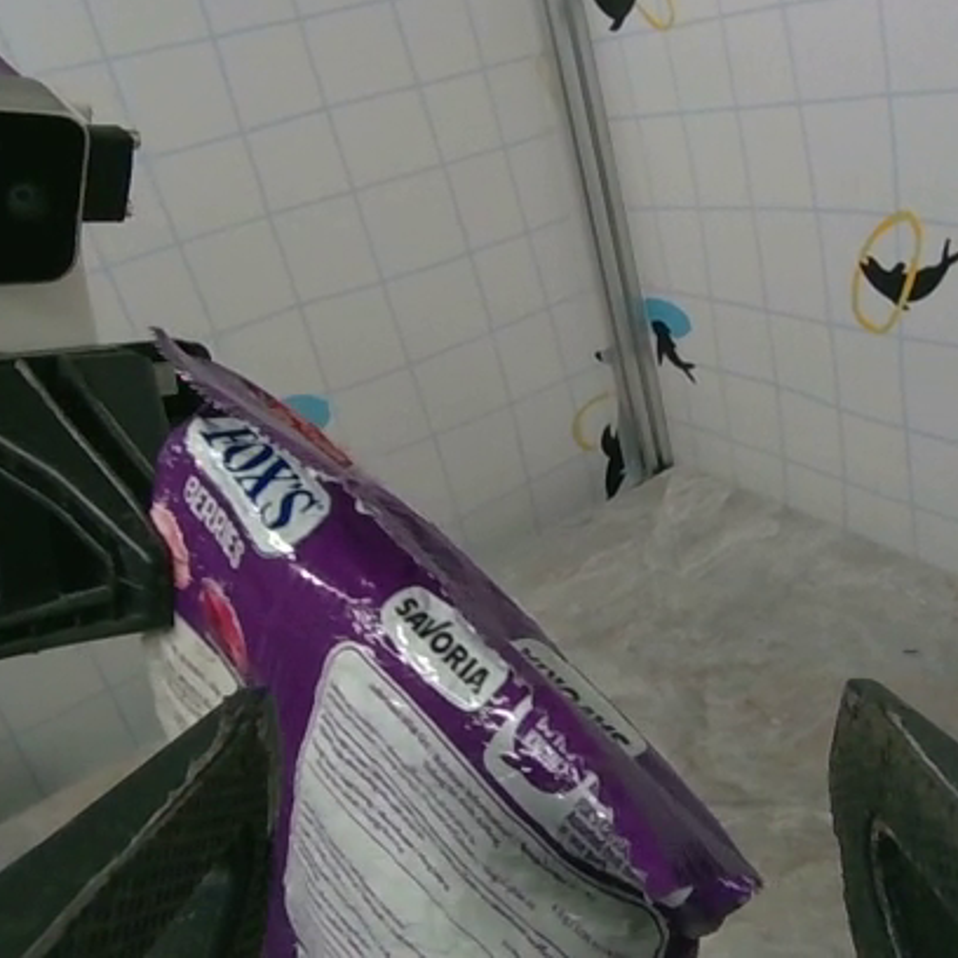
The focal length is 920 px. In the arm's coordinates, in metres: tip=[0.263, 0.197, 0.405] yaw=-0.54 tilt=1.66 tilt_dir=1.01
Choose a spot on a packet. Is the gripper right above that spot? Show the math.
Packet: pixel (475, 806)
Where the gripper would land: (604, 892)
Error right in the picture ≈ -0.014 m
Error up in the picture ≈ 0.012 m
Picture right, in the arm's axes = (cos(yaw), sin(yaw)) = (cos(-0.54), sin(-0.54)) = (0.858, -0.514)
Picture up, in the arm's axes = (-sin(yaw), cos(yaw)) = (0.514, 0.858)
Move = error right × picture right + error up × picture up = -0.014 × (0.858, -0.514) + 0.012 × (0.514, 0.858) = (-0.006, 0.017) m
New position = tip + move = (0.263, 0.197) + (-0.006, 0.017) = (0.257, 0.214) m
Distance to move = √((-0.006)² + 0.017²) = 0.018 m
Lined up (within 0.02 m)? 0.018 < 0.02, so yes
